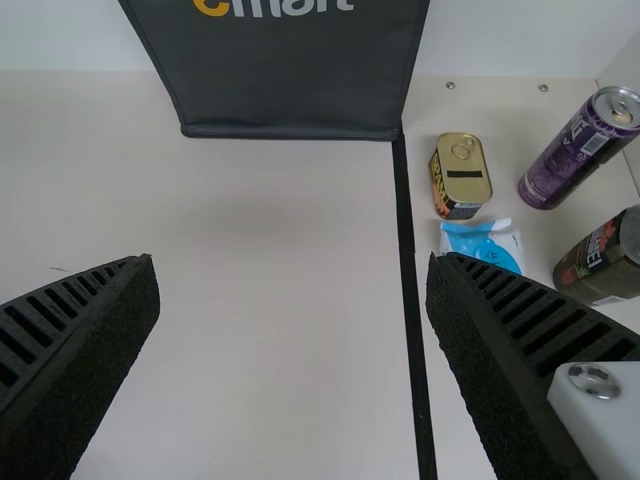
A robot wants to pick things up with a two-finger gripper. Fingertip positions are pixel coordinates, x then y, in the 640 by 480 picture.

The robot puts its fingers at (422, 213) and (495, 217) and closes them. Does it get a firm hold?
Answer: No

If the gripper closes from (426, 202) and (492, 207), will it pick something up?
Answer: Yes

